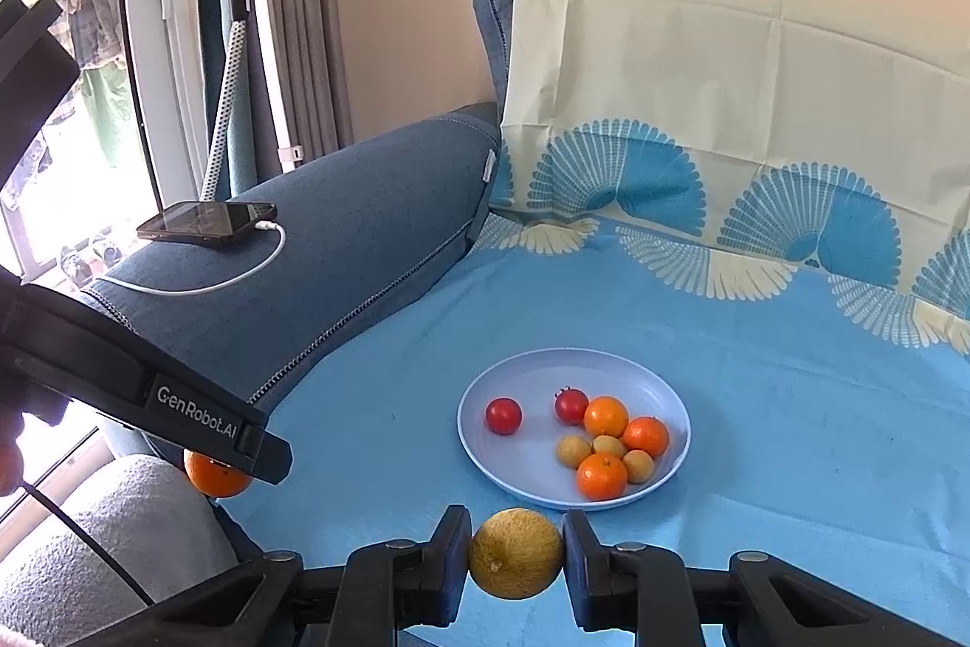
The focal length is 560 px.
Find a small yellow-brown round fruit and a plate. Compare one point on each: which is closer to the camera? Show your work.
Small yellow-brown round fruit: pixel (517, 551), depth ≈ 12.5 cm
Plate: pixel (521, 461), depth ≈ 44.6 cm
Comparison: 12.5 < 44.6
Answer: small yellow-brown round fruit
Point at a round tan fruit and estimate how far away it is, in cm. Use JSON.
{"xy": [574, 448], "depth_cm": 43.1}
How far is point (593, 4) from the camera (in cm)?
64.1
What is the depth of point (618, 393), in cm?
50.5
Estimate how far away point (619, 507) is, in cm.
40.8
